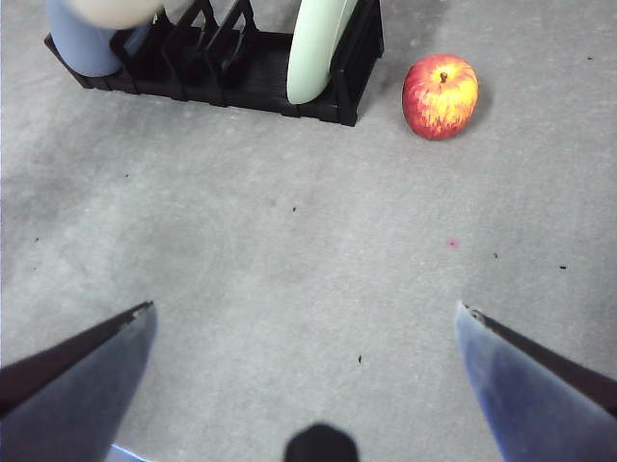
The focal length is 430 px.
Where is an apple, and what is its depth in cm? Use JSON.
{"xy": [440, 89], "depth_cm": 39.6}
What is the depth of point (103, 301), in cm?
43.7
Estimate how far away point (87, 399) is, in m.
0.094
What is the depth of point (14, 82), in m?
0.649
